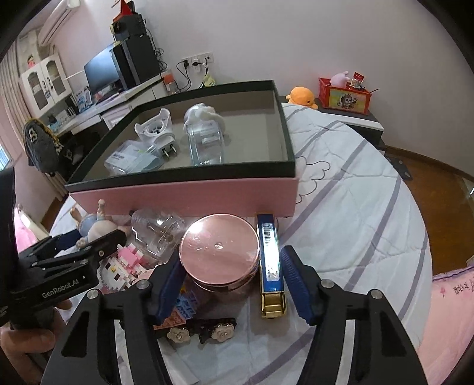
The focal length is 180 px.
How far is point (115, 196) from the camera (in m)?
0.165
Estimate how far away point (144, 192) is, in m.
0.153
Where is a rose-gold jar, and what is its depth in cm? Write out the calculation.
Position in the image: (219, 249)
Endpoints: (179, 253), (259, 253)
Size in the image = 259 - 179 = 80 px
Physical size ≈ 4.4 cm
Depth = focal length × physical size / size in the image = 180 × 4.4 / 80 = 9.9 cm
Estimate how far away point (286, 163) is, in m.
0.117
